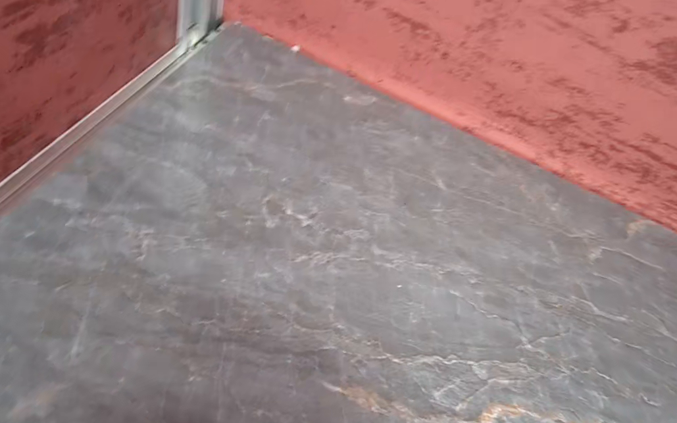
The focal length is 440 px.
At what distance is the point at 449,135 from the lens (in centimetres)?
45.4

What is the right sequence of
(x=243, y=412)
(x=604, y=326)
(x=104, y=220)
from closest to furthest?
(x=243, y=412)
(x=104, y=220)
(x=604, y=326)

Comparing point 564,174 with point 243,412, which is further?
point 564,174

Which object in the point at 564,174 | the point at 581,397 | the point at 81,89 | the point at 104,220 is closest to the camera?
the point at 104,220

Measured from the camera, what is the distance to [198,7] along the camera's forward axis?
47.8cm

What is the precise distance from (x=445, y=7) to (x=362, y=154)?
159 millimetres

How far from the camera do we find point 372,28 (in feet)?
1.57

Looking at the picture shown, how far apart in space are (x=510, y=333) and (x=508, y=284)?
1.71 inches

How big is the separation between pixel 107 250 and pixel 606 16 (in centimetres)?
42.7

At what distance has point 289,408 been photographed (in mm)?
220

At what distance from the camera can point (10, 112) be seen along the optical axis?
0.30 meters

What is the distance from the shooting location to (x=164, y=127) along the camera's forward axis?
1.095 ft

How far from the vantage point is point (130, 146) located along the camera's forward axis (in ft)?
1.01

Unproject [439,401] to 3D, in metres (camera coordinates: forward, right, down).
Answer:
(0.254, 0.057, 0.103)

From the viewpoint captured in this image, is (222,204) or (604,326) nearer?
(222,204)

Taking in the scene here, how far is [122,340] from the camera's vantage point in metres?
0.21

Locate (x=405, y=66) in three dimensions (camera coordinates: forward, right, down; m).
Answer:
(0.489, 0.063, -0.133)

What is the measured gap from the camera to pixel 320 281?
284 millimetres

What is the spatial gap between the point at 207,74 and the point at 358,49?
6.64 inches

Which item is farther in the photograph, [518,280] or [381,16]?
[381,16]

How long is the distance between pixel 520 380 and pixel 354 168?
0.19m

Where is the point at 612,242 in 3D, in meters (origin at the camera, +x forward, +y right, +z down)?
(0.420, 0.233, 0.029)

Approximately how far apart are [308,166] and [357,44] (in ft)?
0.61
